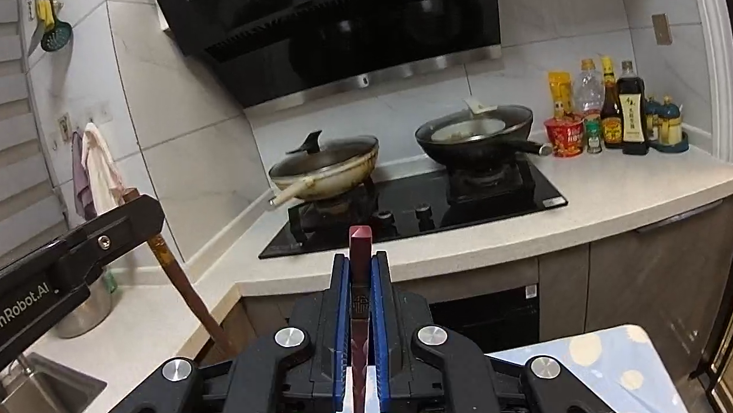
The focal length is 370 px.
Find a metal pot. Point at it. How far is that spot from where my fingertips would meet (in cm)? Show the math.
Where the fingertips would meet: pixel (365, 276), depth: about 12.9 cm
Metal pot: pixel (315, 171), depth: about 90.5 cm
Ahead = object depth - fingertip depth = 90.5 - 12.9 = 77.6 cm
Right of the fingertips: about -11.7 cm
Down from the fingertips: about -4.6 cm
Total distance = sqrt(ahead^2 + right^2 + down^2) = sqrt(77.6^2 + (-11.7)^2 + (-4.6)^2) = 78.6 cm
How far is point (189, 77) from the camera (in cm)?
97.7
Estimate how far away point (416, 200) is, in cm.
98.2
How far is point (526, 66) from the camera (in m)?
1.088
